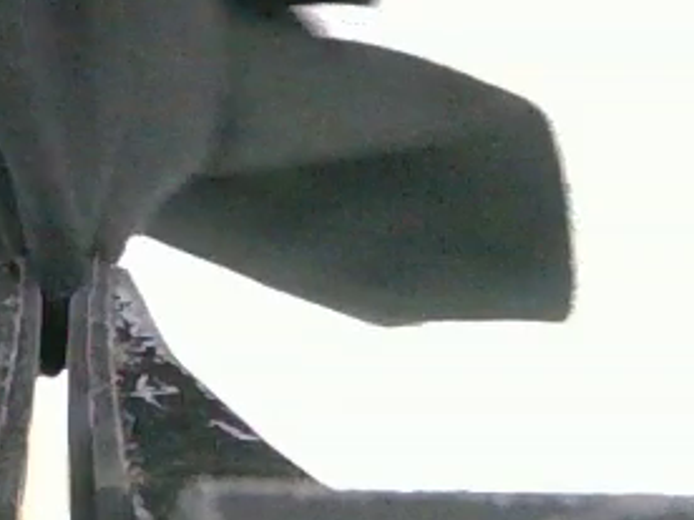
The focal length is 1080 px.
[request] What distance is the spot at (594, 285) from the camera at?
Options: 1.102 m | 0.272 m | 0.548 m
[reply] 0.272 m
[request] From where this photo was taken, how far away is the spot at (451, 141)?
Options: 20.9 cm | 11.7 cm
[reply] 20.9 cm
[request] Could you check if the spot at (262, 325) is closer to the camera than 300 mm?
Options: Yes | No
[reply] Yes
